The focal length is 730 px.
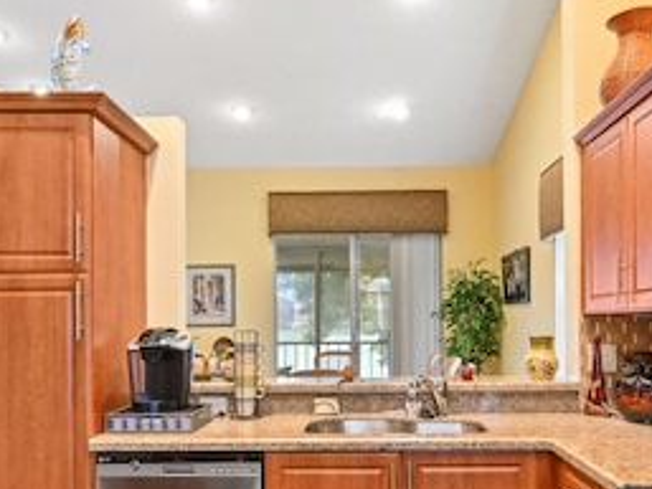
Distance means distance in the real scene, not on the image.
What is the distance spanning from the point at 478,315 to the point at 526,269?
86cm

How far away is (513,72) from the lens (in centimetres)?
585

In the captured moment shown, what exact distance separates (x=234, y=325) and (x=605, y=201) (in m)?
4.90

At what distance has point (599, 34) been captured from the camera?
3284mm

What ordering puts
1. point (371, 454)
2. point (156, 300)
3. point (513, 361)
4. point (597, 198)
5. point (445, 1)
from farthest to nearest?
point (513, 361) > point (445, 1) > point (156, 300) > point (597, 198) > point (371, 454)

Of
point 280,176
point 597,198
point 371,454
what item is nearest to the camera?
point 371,454

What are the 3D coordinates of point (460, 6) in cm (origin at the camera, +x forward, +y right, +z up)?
(503, 88, 151)

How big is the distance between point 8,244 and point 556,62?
3783 mm

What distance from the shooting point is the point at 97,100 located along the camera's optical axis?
2.79 meters

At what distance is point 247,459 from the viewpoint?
252 centimetres

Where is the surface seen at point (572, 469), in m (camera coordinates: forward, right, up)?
(2.23, 0.79, -0.72)

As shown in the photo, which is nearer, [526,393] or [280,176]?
[526,393]

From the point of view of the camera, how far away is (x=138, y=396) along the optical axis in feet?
9.47

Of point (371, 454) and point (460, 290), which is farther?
point (460, 290)

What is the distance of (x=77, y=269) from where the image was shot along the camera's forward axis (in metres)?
2.68

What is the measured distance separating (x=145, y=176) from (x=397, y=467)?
1.85 meters

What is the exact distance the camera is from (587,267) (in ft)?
9.94

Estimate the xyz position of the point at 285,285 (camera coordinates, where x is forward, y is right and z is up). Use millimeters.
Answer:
(7160, -388, -428)

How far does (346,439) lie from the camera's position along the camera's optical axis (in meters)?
2.51

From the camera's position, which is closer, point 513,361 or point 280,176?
point 513,361

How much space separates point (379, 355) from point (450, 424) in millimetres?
4162

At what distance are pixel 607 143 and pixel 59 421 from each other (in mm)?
2291

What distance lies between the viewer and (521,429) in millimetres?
2684
